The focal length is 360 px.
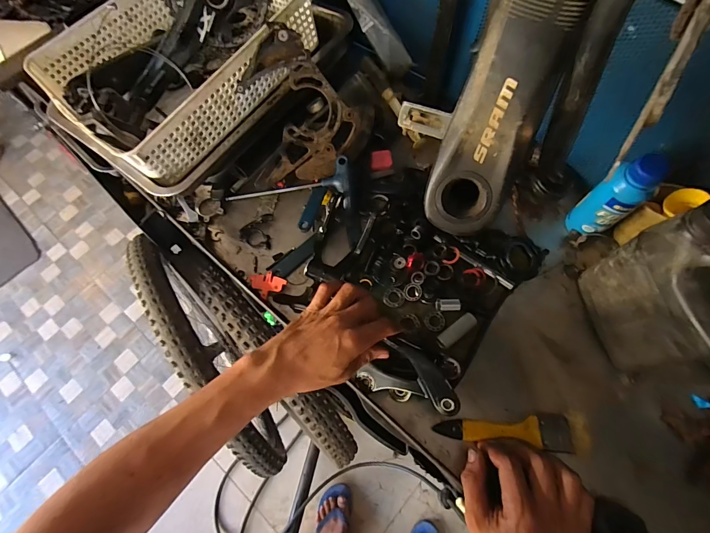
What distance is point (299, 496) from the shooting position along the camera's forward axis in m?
1.074

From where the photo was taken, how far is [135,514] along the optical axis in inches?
11.38

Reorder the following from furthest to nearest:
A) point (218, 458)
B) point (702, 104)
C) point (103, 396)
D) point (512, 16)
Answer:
point (103, 396)
point (218, 458)
point (702, 104)
point (512, 16)

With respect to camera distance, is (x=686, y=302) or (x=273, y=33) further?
(x=273, y=33)

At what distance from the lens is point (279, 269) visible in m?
0.493

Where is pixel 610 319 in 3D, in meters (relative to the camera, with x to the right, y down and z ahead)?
(0.295, 0.061, 0.414)

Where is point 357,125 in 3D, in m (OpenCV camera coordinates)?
(0.004, -0.200, 0.508)

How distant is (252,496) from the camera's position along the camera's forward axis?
3.734 feet

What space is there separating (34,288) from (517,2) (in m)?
1.818

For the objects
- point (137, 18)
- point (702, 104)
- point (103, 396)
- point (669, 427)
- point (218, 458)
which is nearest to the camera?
point (702, 104)

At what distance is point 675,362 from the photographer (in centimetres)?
34.3

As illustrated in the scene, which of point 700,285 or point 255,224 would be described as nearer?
point 700,285

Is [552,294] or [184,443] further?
[552,294]

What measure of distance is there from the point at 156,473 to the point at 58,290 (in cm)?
148.0

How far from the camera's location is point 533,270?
1.560 feet

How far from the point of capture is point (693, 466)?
0.399m

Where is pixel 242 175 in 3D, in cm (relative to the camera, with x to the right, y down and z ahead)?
(-17.0, -13.7, 54.0)

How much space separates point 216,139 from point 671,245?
51.9 centimetres

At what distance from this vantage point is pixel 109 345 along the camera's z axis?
4.333 feet

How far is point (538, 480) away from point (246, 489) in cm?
108.3

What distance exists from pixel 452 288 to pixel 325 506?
3.164 ft

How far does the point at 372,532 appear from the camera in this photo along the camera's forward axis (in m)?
1.093

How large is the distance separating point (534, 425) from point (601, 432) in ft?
0.270
